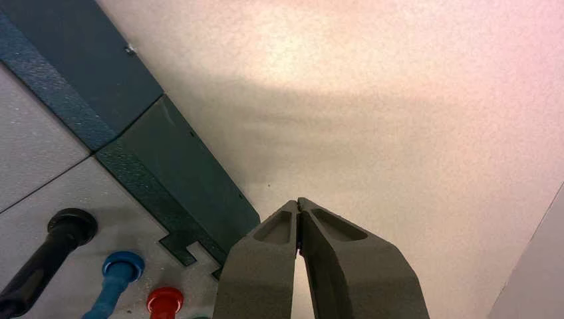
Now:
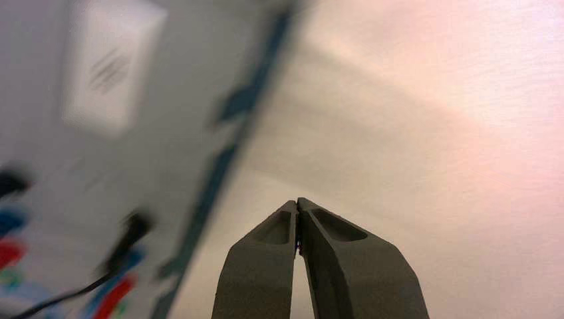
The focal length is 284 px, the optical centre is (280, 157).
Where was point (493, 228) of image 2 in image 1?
[343, 204]
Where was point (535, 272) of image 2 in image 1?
[424, 230]
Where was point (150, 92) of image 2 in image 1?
out of view
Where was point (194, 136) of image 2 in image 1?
out of view
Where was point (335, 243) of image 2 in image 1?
on the gripper
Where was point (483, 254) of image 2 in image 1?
hidden
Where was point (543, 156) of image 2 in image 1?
[343, 108]
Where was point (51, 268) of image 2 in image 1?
out of view
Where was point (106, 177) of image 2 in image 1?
out of view
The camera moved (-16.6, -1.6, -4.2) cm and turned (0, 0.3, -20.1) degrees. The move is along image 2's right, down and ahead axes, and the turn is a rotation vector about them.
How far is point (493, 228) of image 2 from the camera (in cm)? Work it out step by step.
Same point in image 1: (343, 204)
Lens distortion: small
With the camera's turn undone = (343, 204) rotated by (0, -0.3, 20.1) degrees = (322, 222)
Shift in x = 322 - 493 = -171 px
Pixels from centre = 322 - 280 = 42 px
Depth = (focal length * move right - pixels from centre * move ahead) / shift = (284 * (-16.6) - 42 * (-4.2)) / (-171) = (-4714.4 - (-176.4)) / (-171) = -4538 / (-171) = 26.5 cm
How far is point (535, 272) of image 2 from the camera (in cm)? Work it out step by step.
Same point in image 1: (424, 230)
Lens distortion: small
With the camera's turn undone = (424, 230) rotated by (0, -0.3, 20.1) degrees = (388, 275)
Shift in x = 388 - 535 = -147 px
Pixels from centre = 388 - 280 = 108 px
Depth = (focal length * move right - pixels from centre * move ahead) / shift = (284 * (-16.6) - 108 * (-4.2)) / (-147) = (-4714.4 - (-453.6)) / (-147) = -4260.8 / (-147) = 29.0 cm
